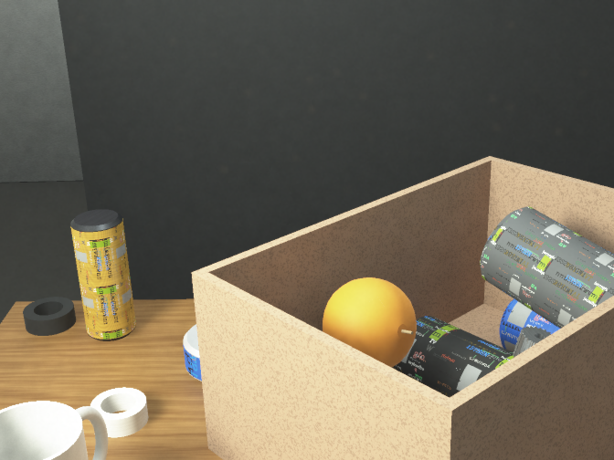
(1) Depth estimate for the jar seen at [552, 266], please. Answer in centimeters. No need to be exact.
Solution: 75
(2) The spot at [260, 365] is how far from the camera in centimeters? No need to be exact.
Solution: 65
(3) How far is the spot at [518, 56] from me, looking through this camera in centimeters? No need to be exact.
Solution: 125
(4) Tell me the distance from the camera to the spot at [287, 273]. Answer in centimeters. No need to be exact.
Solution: 75
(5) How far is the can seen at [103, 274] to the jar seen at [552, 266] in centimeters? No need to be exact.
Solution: 44
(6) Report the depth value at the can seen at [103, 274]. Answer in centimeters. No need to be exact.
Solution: 90
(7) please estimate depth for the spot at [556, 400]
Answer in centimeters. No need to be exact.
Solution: 60
